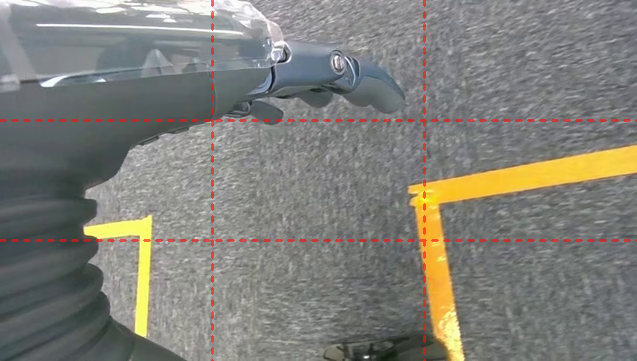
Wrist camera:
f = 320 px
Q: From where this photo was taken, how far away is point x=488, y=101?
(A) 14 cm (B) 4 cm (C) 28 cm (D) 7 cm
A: C
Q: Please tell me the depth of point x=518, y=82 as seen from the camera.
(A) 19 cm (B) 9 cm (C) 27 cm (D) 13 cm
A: C
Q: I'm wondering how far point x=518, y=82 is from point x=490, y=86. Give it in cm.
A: 2 cm
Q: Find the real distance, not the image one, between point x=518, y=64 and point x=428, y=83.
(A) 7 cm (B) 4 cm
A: A
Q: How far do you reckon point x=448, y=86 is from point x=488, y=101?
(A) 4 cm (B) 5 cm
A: A
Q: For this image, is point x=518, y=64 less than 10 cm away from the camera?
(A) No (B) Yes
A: A
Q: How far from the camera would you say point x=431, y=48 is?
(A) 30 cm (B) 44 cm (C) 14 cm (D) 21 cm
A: A
